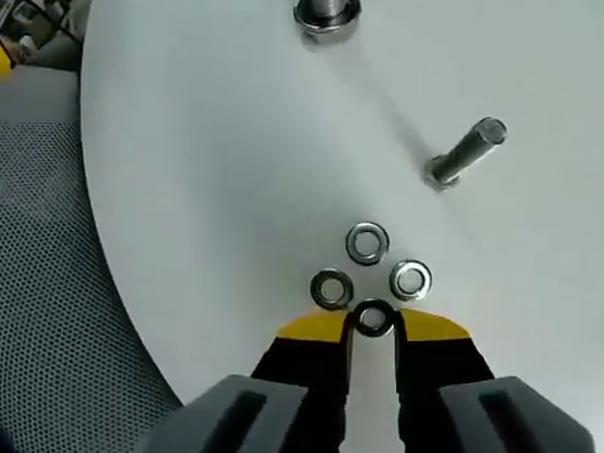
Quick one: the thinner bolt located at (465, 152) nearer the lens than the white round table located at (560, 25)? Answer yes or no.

Yes.

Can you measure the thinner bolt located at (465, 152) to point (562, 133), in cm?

The thinner bolt located at (465, 152) and point (562, 133) are 10.3 cm apart.

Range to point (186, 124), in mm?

In this image, the depth of point (186, 124) is roughly 154 mm.

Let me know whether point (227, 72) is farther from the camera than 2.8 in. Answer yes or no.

Yes.

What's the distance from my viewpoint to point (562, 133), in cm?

The distance between the lens and point (562, 133) is 11.0 cm.

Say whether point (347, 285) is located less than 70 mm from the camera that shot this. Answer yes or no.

No.

